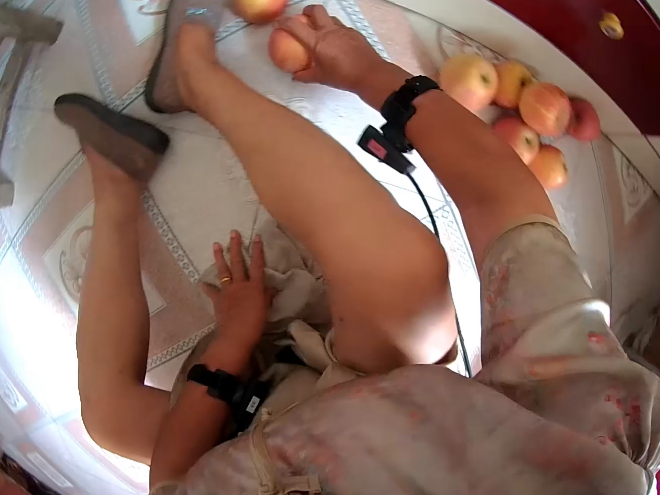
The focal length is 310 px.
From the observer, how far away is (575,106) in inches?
15.99

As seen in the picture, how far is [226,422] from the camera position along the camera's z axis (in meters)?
0.31

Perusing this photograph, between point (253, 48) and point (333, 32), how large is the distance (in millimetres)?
160

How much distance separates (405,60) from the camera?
426 mm

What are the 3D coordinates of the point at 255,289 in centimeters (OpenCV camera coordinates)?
(-11.0, 6.1, 44.4)

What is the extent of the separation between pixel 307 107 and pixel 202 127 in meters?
0.17

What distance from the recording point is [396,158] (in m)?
0.33

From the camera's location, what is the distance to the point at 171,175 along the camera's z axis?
1.480ft

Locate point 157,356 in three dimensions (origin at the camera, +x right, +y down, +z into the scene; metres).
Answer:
(-0.350, 0.218, 0.523)

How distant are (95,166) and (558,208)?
0.85 meters

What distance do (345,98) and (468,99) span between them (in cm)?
19.2

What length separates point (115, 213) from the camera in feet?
1.16

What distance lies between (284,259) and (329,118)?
0.23 meters

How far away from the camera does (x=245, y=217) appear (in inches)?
18.80

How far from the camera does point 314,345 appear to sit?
0.40 meters

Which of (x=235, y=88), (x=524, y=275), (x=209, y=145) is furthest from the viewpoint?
(x=209, y=145)

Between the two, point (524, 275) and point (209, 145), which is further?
point (209, 145)

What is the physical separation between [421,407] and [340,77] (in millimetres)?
343

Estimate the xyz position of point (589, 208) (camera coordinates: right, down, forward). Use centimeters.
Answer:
(62.1, -9.2, 54.3)

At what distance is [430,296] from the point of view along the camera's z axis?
0.26 metres

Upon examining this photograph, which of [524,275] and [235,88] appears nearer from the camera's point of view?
[524,275]

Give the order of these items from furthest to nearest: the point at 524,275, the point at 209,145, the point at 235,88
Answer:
1. the point at 209,145
2. the point at 235,88
3. the point at 524,275

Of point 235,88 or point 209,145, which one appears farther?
point 209,145
